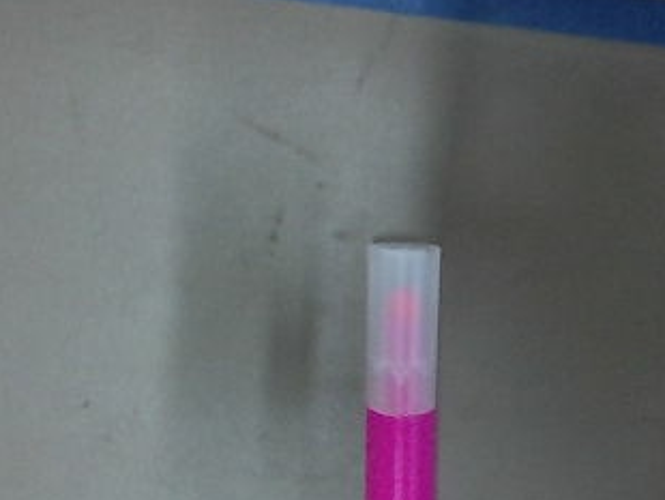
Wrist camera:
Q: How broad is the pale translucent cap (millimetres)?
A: 14 millimeters.
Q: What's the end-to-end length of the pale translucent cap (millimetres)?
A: 35 millimeters.
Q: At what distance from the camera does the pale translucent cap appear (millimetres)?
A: 195 millimeters.
